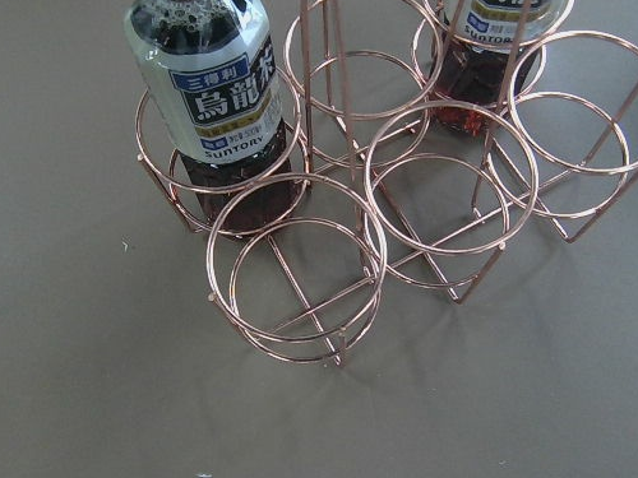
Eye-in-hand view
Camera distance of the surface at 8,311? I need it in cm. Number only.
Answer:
40.2
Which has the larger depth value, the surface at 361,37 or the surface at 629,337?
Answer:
surface at 361,37
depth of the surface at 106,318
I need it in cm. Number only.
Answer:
39.7
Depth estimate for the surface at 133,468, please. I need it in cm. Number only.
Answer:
36.2
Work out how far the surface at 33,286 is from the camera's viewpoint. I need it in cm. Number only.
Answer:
40.7
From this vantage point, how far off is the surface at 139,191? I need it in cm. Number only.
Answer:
43.0
